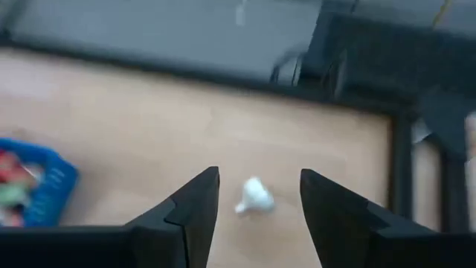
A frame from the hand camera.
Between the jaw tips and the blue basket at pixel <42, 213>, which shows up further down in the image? the blue basket at pixel <42, 213>
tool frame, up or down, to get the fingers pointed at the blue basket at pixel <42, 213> down
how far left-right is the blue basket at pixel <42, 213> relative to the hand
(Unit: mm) left: 218 mm
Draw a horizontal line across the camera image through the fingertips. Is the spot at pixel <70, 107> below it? no
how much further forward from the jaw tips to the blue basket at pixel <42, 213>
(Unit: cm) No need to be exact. 11 cm
